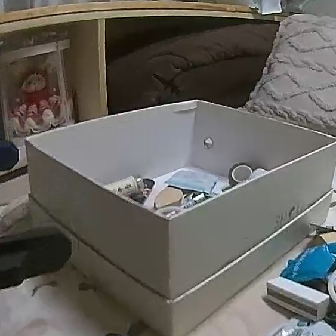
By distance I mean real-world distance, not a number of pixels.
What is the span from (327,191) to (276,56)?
0.621 meters

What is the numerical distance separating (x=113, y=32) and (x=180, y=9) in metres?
0.178

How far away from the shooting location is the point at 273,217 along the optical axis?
0.351 m

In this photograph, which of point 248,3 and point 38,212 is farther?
point 248,3

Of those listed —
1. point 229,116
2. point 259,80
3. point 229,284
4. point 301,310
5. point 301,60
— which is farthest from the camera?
point 259,80

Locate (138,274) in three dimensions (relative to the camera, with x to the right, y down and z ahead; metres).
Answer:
(-0.026, 0.083, 0.290)

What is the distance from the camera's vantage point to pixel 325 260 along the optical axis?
0.316m

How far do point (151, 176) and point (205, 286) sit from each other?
0.311 m

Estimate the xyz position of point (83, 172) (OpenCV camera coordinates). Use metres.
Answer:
(-0.115, 0.003, 0.494)

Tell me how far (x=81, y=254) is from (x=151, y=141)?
25.0 cm

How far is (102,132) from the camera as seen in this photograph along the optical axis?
497 mm

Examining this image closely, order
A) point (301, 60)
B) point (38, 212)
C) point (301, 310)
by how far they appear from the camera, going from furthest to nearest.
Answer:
point (301, 60)
point (38, 212)
point (301, 310)

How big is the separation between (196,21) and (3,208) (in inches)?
28.42

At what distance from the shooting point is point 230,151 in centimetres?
57.8

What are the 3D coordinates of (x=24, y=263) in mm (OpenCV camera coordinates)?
(-55, 32, 126)

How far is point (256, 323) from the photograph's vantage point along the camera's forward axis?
0.981 feet

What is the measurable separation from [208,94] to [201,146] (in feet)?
1.019

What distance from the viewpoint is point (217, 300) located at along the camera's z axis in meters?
0.312

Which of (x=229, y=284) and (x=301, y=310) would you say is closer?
(x=301, y=310)

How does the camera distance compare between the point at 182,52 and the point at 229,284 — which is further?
the point at 182,52

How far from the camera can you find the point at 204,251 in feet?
0.933

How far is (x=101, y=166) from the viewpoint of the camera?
0.512 metres

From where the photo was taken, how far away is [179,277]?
0.884 ft
